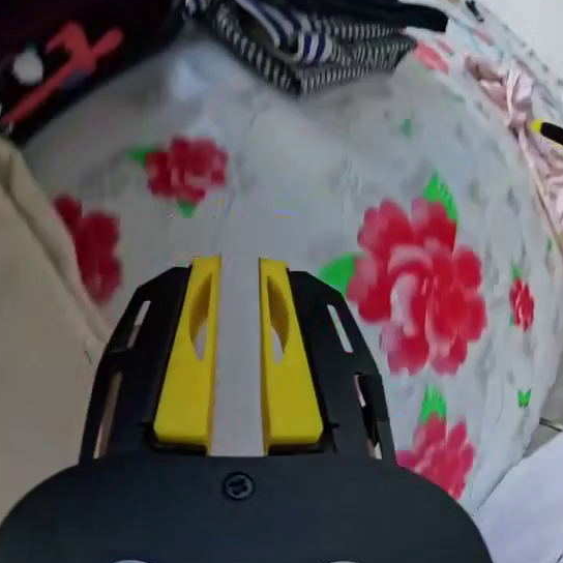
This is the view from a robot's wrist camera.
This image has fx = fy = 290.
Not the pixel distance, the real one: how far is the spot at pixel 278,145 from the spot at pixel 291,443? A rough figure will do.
28 cm
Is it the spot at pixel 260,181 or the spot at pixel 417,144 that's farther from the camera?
The spot at pixel 417,144
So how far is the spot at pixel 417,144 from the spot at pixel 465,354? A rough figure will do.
27 cm
